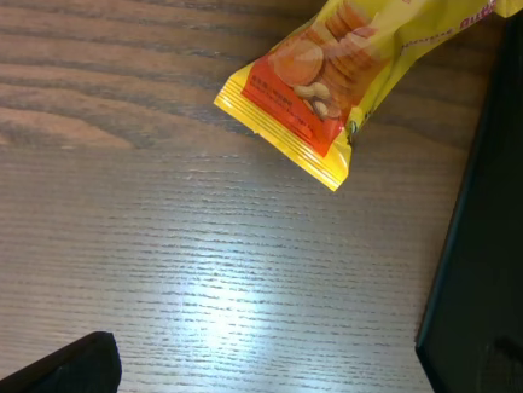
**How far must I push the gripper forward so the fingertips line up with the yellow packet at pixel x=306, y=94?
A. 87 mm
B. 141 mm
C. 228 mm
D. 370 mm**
A

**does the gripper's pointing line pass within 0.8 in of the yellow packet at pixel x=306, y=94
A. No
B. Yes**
A

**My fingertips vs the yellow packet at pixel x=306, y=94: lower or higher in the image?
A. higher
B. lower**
B

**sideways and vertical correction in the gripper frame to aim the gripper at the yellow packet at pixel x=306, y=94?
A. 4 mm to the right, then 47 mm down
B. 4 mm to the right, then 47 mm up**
B

